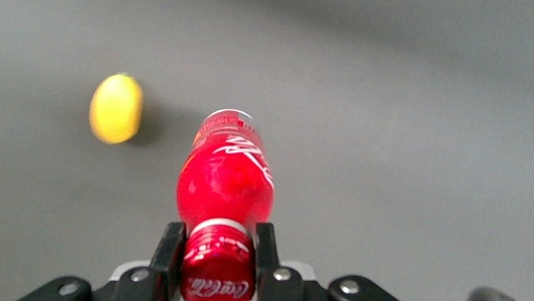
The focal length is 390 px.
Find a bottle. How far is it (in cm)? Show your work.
Location: (225, 188)
Edge pixels: (180, 213), (270, 213)
Apparent span = 270 - 180 = 90 px
Actual span ≈ 4.1 cm
Depth = focal length · actual span / apparent span = 390 · 4.1 / 90 = 17.8 cm
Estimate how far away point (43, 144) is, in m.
0.500
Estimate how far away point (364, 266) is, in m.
0.548
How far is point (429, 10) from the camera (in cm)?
50.3
